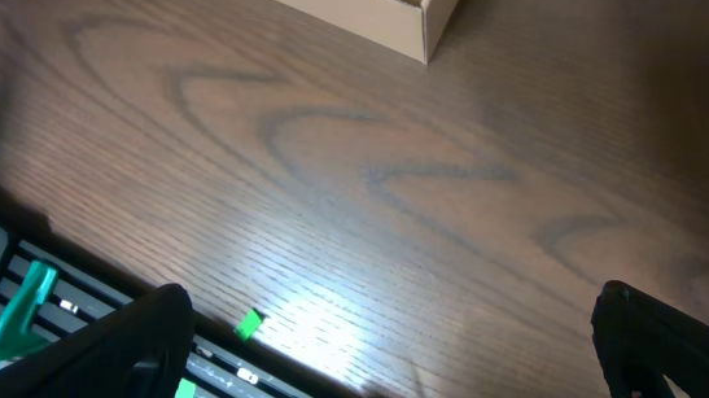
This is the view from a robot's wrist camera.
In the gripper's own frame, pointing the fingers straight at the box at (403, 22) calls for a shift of 1.0 centimetres right and 4.1 centimetres up.
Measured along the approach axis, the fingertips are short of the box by 20.7 centimetres.
